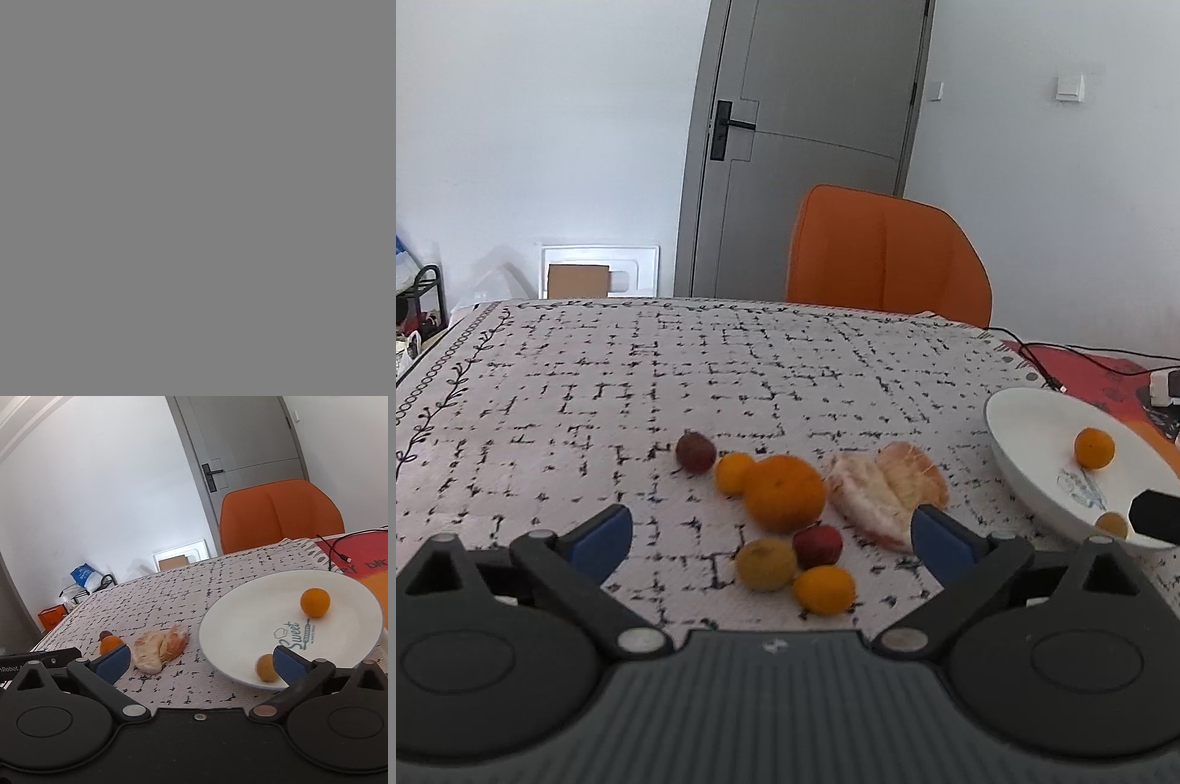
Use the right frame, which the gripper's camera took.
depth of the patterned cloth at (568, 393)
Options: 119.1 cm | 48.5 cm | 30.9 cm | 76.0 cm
30.9 cm
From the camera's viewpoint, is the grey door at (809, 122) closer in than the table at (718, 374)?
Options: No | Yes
No
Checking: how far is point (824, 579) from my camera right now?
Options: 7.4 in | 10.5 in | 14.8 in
7.4 in
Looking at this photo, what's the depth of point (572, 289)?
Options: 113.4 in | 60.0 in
60.0 in
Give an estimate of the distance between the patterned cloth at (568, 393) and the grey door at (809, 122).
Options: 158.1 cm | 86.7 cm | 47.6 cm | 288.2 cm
158.1 cm
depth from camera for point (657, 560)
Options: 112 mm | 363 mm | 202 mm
202 mm
